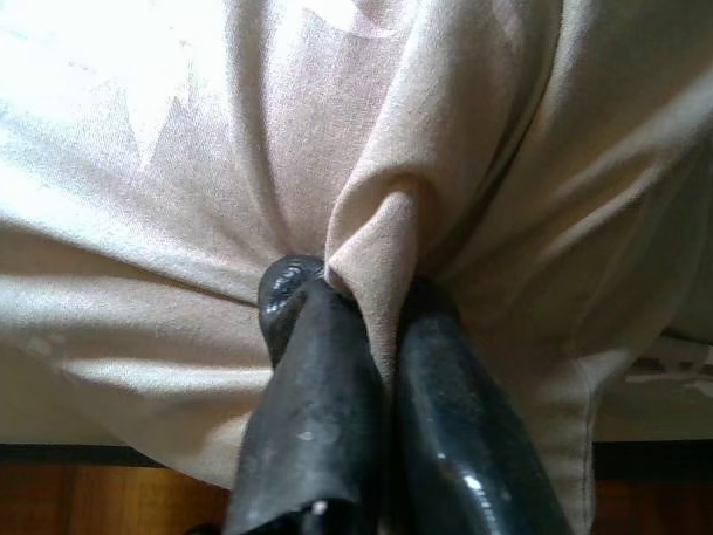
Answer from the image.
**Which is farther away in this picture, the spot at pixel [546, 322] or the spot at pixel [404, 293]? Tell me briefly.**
It's the spot at pixel [546, 322].

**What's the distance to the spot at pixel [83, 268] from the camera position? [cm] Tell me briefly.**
About 11.1 cm from the camera.

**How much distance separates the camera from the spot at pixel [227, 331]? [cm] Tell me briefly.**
Around 10.9 cm.

